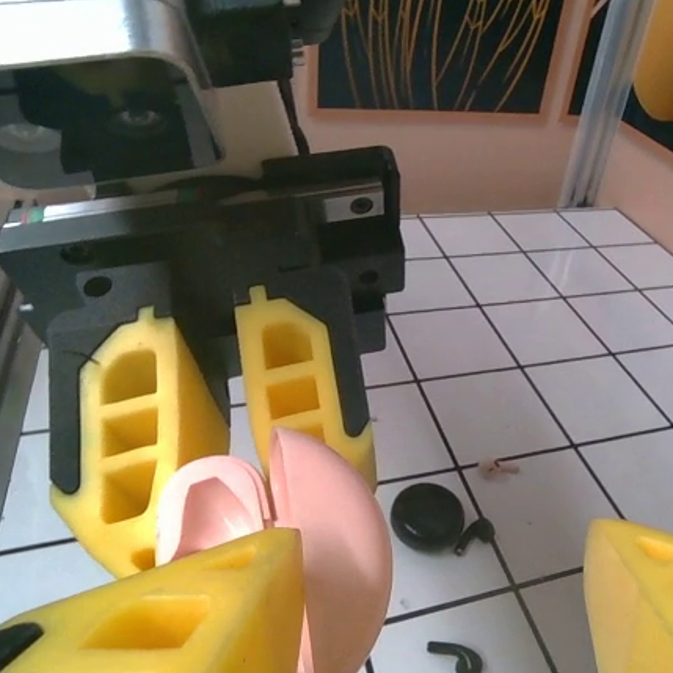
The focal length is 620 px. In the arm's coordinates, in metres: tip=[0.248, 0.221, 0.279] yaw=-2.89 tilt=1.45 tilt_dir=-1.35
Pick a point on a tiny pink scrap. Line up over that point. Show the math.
Tiny pink scrap: at (498, 468)
Where the gripper would land: below the picture
Offset right in the picture ~ 0.088 m
Offset up in the picture ~ 0.267 m
Picture right, in the arm's axes = (cos(yaw), sin(yaw)) = (cos(-2.89), sin(-2.89)) = (-0.969, -0.249)
Picture up, in the arm's axes = (-sin(yaw), cos(yaw)) = (0.249, -0.969)
Move = offset right * picture right + offset up * picture up = 0.088 * (-0.969, -0.249) + 0.267 * (0.249, -0.969) = (-0.019, -0.281) m
Target = tip + move = (0.248, 0.221) + (-0.019, -0.281) = (0.229, -0.060) m
Length of the move = sqrt((-0.019)**2 + (-0.281)**2) = 0.282 m
Already lined up (within 0.02 m)? 0.282 >= 0.02, so no
